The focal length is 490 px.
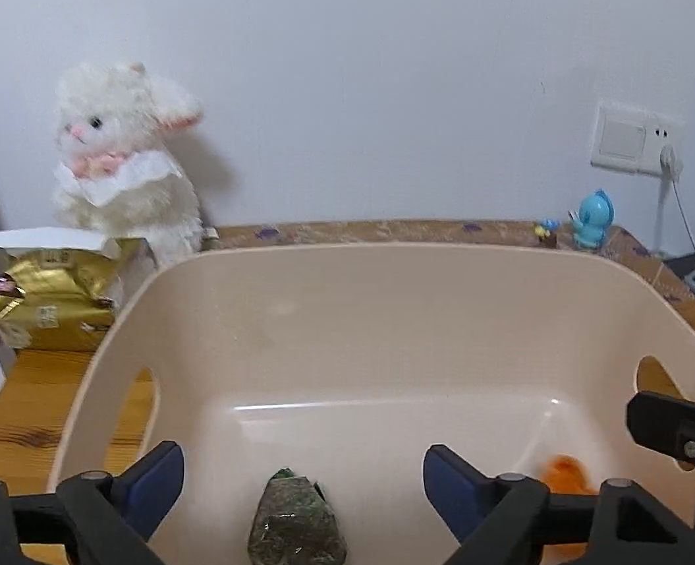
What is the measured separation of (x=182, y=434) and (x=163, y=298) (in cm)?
8.5

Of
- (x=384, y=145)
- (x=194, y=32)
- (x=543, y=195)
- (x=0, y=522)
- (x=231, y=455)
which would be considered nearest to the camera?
(x=0, y=522)

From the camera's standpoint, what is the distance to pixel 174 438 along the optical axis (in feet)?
0.864

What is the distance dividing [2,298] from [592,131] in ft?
2.300

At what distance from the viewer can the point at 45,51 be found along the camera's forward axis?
1.439ft

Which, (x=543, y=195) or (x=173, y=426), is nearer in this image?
(x=173, y=426)

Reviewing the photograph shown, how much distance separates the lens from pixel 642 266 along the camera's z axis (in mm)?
544

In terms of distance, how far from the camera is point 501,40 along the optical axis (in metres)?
0.510

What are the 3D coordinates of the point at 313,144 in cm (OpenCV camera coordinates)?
(-3.7, -16.0, 55.4)

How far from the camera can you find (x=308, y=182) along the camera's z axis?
1.890 feet

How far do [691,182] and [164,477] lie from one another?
819mm

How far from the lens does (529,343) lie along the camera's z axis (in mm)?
322

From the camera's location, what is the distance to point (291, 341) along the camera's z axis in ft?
1.020

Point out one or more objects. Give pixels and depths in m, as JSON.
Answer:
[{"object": "white plush rabbit", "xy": [127, 167], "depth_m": 0.414}, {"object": "beige plastic tub", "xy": [371, 326], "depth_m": 0.311}, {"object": "gold foil packet", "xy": [55, 299], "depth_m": 0.362}]

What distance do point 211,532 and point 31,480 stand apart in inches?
5.35

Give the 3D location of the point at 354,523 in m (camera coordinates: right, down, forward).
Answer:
(0.006, 0.136, 0.256)

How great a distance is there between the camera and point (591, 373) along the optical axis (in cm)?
30.9

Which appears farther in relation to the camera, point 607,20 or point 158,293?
point 607,20
